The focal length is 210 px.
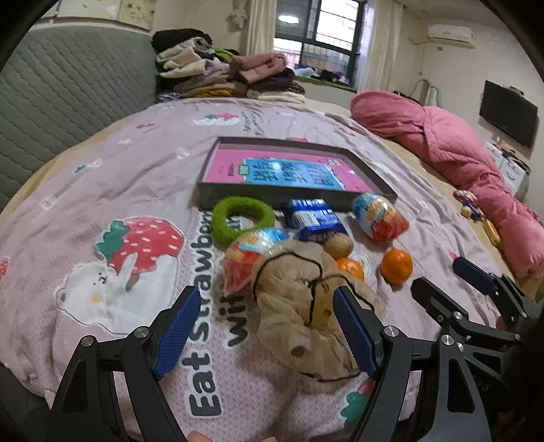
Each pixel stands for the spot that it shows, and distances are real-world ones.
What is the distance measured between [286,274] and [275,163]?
0.957 ft

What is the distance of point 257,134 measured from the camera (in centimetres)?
51.9

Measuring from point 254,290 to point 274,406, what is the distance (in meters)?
0.089

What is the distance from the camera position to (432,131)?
607 mm

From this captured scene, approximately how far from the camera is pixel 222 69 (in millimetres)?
1061

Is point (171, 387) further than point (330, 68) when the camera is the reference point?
No

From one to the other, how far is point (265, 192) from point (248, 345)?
0.177 m

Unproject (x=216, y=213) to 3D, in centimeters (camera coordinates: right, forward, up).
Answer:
(-5.6, 22.2, 2.2)

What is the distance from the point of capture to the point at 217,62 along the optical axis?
1038 mm

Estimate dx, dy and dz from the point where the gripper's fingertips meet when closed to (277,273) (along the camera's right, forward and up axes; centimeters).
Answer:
(0.6, 0.6, 0.8)

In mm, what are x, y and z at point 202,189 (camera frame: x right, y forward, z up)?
(-83, 247, 55)

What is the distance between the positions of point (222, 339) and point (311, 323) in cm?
7.1

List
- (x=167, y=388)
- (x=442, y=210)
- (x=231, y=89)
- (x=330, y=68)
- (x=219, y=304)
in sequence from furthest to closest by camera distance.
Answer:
(x=330, y=68) → (x=231, y=89) → (x=442, y=210) → (x=219, y=304) → (x=167, y=388)

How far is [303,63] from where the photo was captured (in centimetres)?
255.9

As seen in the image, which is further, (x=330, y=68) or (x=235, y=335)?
(x=330, y=68)

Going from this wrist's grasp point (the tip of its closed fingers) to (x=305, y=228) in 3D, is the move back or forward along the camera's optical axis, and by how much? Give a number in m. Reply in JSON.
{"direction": "forward", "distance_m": 0.083}

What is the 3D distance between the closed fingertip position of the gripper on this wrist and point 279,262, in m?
0.019

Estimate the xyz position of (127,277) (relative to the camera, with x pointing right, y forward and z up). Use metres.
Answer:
(-0.135, 0.165, -0.042)

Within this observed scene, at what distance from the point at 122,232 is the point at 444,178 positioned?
3.134 ft

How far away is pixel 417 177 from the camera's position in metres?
0.454

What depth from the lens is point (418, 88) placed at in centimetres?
210.3

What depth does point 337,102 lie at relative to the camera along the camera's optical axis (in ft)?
8.165

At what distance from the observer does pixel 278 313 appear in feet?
0.407

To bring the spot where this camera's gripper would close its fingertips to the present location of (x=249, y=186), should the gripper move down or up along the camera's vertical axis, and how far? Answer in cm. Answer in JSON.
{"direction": "up", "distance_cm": 9.2}

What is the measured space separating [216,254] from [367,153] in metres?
0.542

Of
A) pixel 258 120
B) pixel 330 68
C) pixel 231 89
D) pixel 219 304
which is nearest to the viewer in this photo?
pixel 219 304

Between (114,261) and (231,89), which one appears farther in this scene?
(231,89)
